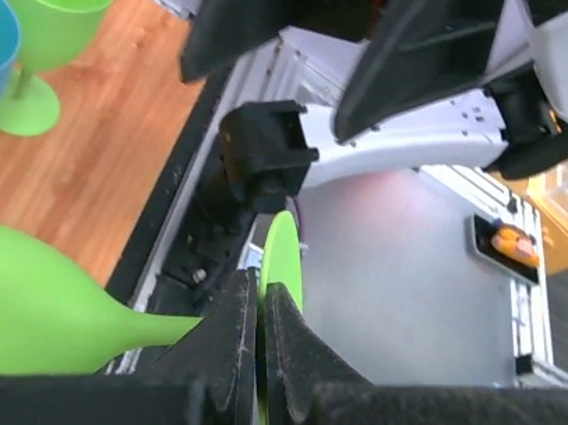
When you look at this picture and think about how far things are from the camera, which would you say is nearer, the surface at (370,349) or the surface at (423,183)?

the surface at (370,349)

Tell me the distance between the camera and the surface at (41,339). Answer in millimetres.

158 millimeters

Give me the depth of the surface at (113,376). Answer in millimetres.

35 millimeters

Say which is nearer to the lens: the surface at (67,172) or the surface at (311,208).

the surface at (67,172)

